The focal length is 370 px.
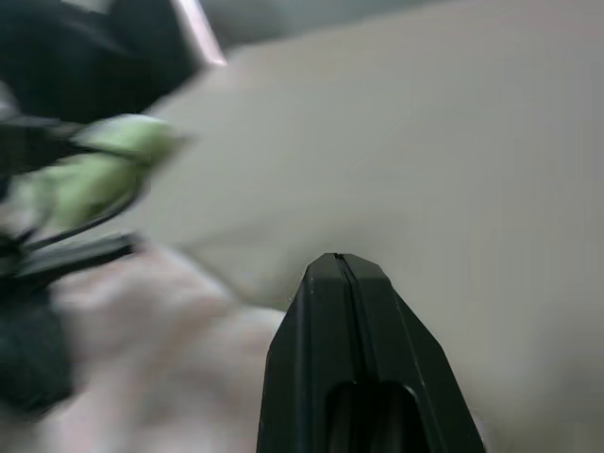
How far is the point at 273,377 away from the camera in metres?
0.063

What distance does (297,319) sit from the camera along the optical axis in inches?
2.72

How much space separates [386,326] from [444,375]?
0.012 m

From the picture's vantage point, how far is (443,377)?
0.062 m

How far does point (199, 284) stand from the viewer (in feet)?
0.746

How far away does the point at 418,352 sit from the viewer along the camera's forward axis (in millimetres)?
64

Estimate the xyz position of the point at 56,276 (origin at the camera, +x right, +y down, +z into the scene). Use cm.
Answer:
(-11.3, 2.3, 17.0)

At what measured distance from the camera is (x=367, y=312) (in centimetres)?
6.8

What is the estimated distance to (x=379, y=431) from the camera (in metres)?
0.061

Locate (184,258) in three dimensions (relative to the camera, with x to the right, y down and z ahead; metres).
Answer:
(-0.082, 0.022, 0.268)

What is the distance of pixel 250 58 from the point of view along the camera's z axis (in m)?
0.729

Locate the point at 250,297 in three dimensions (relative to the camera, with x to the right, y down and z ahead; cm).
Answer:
(-2.9, 4.2, 22.3)

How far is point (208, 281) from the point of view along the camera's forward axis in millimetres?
235
